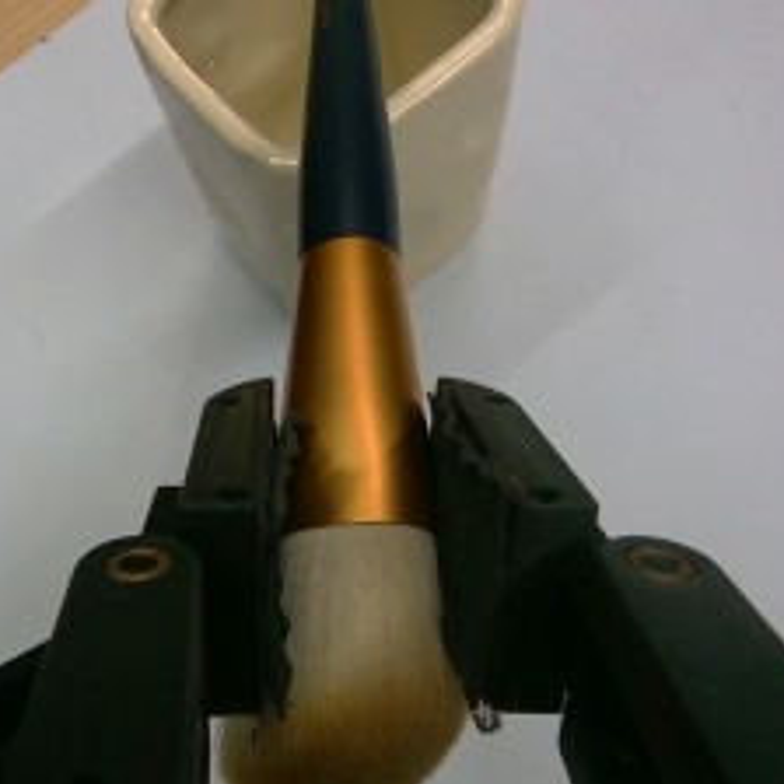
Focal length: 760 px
### Planning a pinch grasp on the gold ferrule: how wide is it? In millimetres, please. Roughly is fine.
18 millimeters

### closer to camera: the makeup brush or the cream square cup?
the makeup brush

